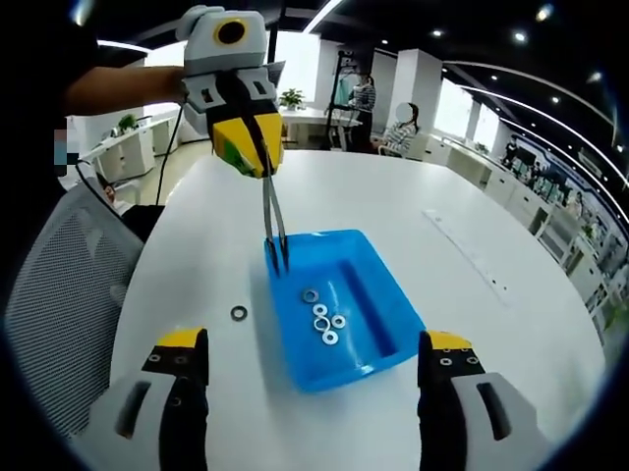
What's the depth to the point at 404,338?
Approximately 17.5 centimetres.
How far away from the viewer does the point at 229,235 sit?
It's roughly 30.7 centimetres from the lens.
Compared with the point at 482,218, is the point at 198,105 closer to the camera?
Yes.
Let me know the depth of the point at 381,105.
Roughly 356.8 centimetres from the viewpoint.
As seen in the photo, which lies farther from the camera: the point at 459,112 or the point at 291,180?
That would be the point at 459,112.
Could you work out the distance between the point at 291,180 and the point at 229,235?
Around 24.8 centimetres.
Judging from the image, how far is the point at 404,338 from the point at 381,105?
approx 467.8 centimetres
